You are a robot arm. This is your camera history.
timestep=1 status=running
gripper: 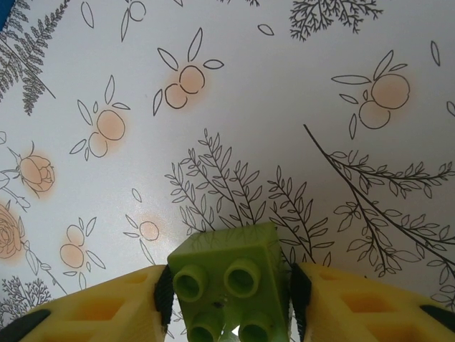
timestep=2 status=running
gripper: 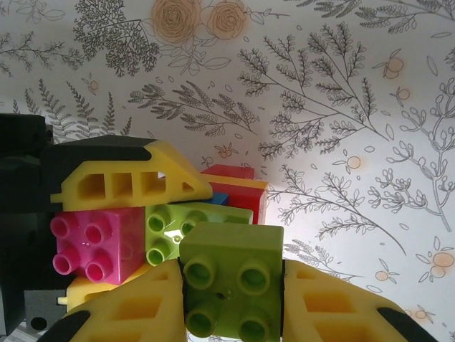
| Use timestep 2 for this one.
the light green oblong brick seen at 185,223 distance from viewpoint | 12.0 cm |
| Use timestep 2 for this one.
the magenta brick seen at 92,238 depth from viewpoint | 11.0 cm |
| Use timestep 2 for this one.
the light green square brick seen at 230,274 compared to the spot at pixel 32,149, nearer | The light green square brick seen at 230,274 |
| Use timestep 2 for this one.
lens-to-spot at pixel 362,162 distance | 19.9 cm |
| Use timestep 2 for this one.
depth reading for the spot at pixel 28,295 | 11.2 cm |
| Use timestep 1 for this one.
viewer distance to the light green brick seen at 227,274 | 7.6 cm |
